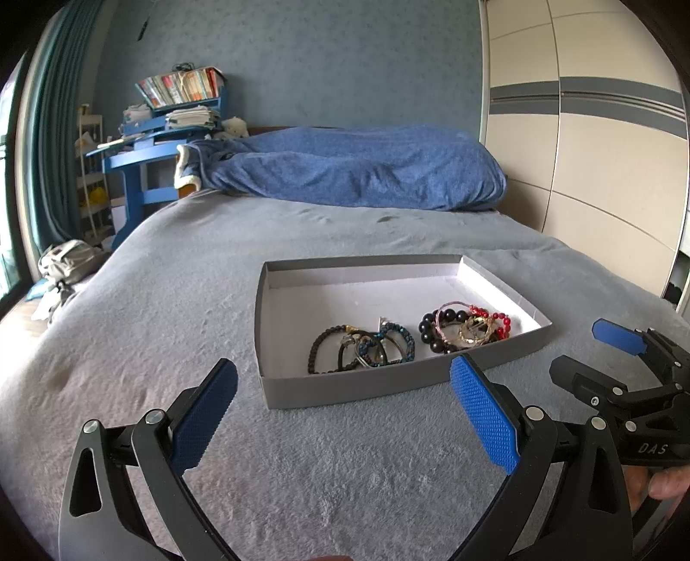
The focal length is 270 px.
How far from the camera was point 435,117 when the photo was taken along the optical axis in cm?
161.9

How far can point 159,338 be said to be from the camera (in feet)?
0.722

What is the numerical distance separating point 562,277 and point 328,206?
0.752 metres

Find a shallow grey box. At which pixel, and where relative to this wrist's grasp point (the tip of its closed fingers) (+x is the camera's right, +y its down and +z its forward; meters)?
(345, 390), offset (0.000, 0.038, 0.043)

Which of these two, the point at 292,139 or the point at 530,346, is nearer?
the point at 530,346

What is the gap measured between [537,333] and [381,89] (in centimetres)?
189.7

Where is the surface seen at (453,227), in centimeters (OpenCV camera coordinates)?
(31.6, -16.8, 71.7)

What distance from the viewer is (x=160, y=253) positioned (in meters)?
0.402

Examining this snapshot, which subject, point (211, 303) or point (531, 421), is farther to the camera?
point (211, 303)

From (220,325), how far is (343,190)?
81.8 centimetres

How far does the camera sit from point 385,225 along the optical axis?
0.638 m

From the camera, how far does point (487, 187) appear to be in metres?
0.922

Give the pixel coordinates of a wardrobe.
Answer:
[582, 150]

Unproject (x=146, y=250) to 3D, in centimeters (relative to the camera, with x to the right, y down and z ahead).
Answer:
(-38.0, -6.7, 40.2)

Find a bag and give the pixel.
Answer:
(68, 258)

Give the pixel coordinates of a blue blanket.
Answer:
(354, 172)

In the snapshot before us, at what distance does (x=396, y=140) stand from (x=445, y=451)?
1.248 metres

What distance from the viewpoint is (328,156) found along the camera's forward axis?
3.495 ft

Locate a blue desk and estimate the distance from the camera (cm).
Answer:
[142,155], 101.5 cm

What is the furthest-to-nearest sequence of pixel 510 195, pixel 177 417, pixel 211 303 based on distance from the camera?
pixel 510 195 → pixel 211 303 → pixel 177 417

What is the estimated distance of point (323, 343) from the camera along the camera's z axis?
9.55 inches

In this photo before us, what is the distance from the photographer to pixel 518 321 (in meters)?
0.274
